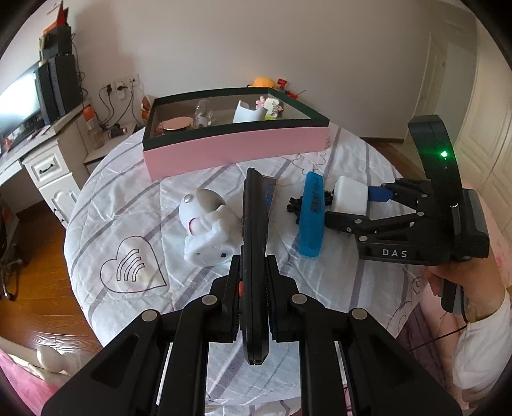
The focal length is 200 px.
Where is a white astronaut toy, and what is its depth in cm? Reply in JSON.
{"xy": [214, 228], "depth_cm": 14.0}
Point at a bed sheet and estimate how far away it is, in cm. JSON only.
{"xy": [123, 211], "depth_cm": 19.4}
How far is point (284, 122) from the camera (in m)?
0.255
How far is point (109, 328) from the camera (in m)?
0.109
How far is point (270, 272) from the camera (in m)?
0.093
